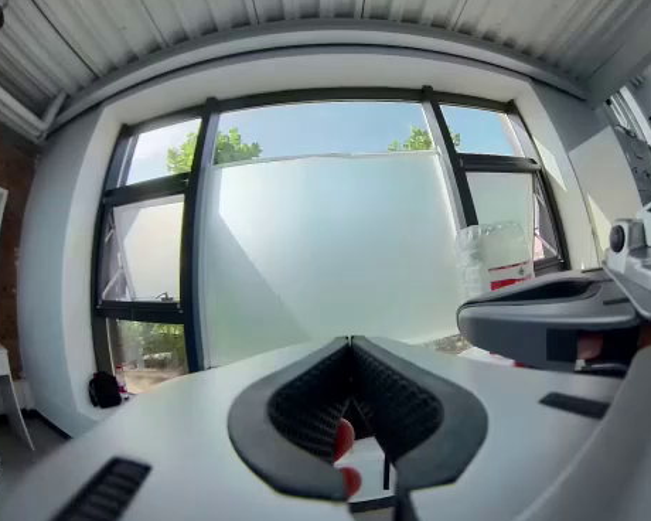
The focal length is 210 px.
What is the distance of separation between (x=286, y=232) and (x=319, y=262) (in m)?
0.256

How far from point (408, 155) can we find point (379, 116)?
369mm

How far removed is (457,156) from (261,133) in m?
1.344

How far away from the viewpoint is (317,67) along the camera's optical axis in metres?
1.068

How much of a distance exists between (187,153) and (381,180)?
4.537ft

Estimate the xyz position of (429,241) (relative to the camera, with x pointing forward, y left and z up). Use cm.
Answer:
(120.7, -63.3, 10.8)

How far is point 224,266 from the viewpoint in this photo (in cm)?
122.0

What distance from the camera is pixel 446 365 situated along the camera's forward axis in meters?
0.072

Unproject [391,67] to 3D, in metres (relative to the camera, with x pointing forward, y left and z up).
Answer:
(1.056, -0.425, 1.299)

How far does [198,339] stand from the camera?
43.48 inches

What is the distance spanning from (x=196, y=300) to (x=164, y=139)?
129.3 centimetres

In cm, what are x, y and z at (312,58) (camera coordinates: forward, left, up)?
(99.7, 11.3, 125.1)

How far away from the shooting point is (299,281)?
1204 mm

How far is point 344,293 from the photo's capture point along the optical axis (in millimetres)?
1193

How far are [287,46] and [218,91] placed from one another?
590 millimetres

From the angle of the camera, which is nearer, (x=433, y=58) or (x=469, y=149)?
(x=433, y=58)

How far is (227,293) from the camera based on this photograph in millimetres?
1207

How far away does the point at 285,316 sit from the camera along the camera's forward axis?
1190 millimetres

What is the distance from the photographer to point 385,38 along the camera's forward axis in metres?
0.912

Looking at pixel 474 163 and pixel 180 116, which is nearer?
pixel 474 163
